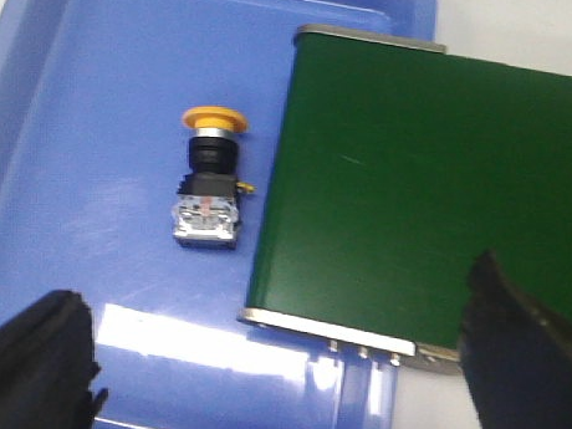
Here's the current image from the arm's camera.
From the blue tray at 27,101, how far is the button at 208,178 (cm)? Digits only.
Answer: 13.1
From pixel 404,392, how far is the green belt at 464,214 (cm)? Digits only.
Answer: 10.5
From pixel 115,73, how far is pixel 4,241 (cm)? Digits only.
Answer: 12.2
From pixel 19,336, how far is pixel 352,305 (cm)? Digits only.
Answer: 20.4
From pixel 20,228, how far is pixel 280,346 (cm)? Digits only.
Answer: 16.4
